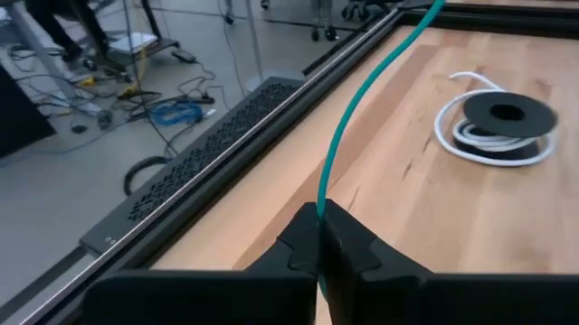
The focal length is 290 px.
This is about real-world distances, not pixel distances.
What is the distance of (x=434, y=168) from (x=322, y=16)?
261.8 centimetres

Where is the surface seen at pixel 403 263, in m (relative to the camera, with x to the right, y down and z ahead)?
(0.023, 0.021, 0.061)

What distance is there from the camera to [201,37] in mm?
2881

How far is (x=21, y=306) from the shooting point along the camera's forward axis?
102.8 centimetres

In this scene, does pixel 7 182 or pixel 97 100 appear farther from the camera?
pixel 97 100

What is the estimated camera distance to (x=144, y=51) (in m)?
2.33

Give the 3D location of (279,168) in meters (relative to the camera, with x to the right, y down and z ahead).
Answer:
(-0.012, 0.003, 0.274)

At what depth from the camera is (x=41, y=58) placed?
187.0 centimetres

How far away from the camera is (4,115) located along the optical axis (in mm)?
1662

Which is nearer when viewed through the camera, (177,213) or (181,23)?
(177,213)

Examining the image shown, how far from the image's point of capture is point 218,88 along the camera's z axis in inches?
79.90

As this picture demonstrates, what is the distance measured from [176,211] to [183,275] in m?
0.20

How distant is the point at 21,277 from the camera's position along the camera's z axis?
3.639 ft

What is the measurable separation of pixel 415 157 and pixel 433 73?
6.74 inches

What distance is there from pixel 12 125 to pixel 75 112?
37.6cm

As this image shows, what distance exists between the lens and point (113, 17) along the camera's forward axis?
3.05 m

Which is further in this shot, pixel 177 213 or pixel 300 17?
pixel 300 17

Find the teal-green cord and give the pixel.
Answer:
(357,96)
